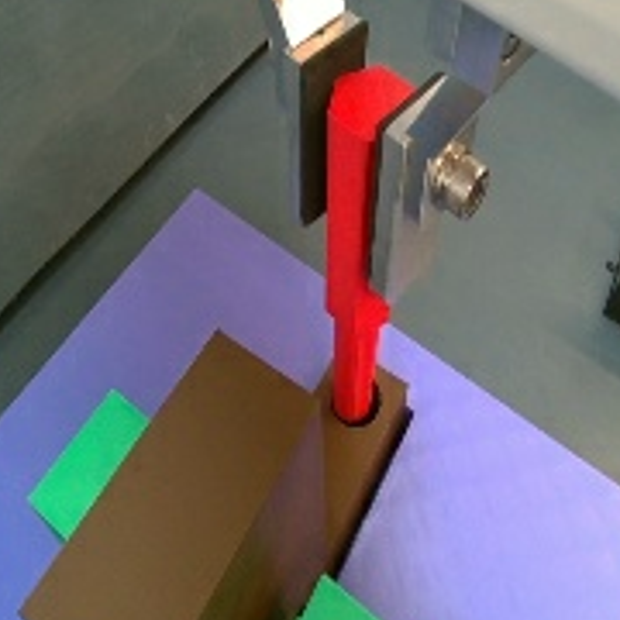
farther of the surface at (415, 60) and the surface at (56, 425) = surface at (415, 60)
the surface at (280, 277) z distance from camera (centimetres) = 24.4
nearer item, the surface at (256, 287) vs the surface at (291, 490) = surface at (291, 490)
